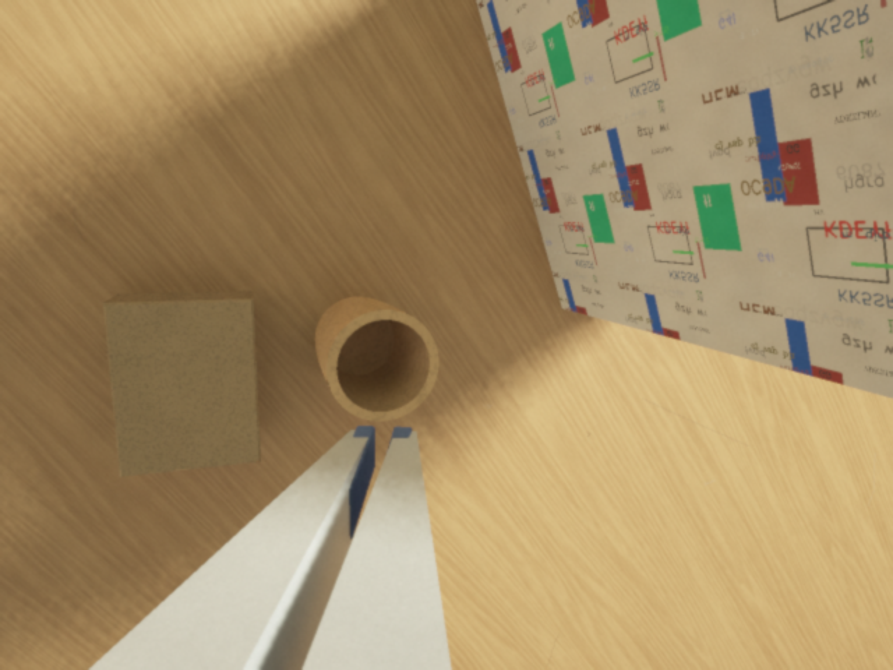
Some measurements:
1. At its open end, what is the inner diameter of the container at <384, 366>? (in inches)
1.2 inches
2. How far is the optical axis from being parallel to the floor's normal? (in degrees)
22°
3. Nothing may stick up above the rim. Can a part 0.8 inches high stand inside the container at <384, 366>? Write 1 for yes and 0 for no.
1
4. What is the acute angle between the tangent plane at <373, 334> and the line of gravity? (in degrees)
90°
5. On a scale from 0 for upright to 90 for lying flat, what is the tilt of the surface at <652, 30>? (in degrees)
0°
